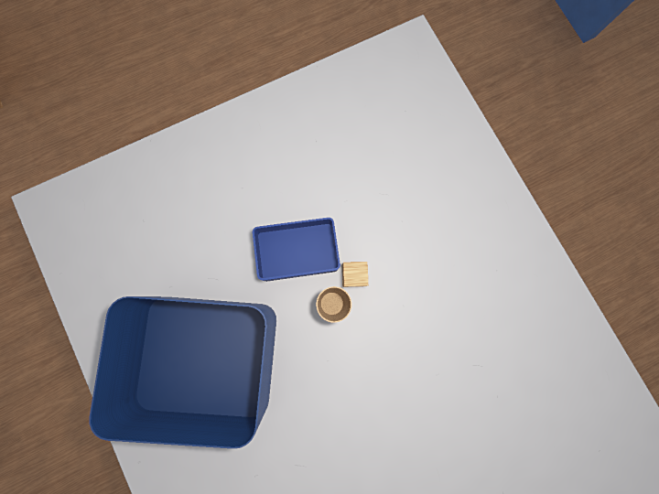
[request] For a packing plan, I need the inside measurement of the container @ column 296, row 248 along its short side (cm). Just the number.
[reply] 8.3
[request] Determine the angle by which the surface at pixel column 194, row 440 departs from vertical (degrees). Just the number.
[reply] 1
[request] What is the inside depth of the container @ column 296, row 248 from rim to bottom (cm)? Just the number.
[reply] 3.9
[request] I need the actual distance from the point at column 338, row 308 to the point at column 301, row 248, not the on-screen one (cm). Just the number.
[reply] 12.2
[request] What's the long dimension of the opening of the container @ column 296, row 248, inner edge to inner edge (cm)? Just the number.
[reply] 12.9
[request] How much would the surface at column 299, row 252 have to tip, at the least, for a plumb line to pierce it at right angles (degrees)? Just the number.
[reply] 0
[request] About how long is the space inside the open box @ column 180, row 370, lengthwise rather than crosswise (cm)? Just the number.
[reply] 21.3
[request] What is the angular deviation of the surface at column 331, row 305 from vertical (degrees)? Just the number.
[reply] 90
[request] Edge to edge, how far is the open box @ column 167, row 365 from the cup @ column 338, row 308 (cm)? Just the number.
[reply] 7.0
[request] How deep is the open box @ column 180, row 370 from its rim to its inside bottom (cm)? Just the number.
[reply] 11.7
